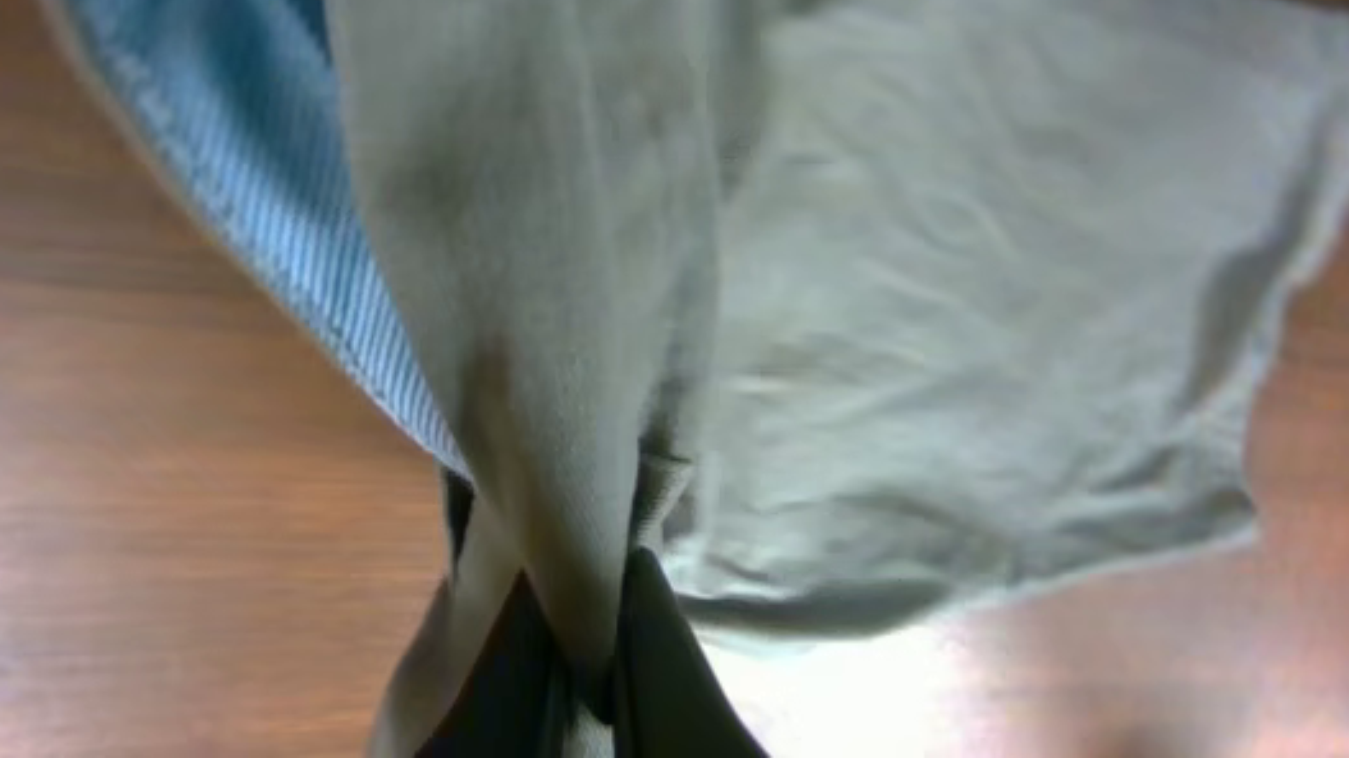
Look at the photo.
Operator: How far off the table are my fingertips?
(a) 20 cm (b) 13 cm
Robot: a
